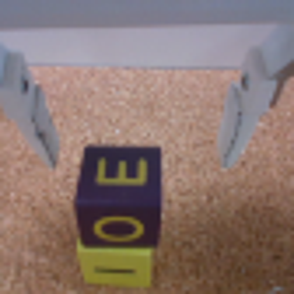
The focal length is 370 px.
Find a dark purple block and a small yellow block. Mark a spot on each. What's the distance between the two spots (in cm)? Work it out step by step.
Dark purple block: pixel (117, 197), depth ~ 15.0 cm
Small yellow block: pixel (117, 267), depth ~ 17.9 cm
Difference in the image plane ~ 3.8 cm
Depth difference = 17.9 - 15.0 = 2.9 cm
Distance = sqrt(difference in the image plane**2 + depth difference**2) = sqrt(3.8**2 + 2.9**2) = 4.8 cm
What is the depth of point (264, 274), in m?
0.199
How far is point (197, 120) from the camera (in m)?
0.289
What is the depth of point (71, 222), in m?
0.220
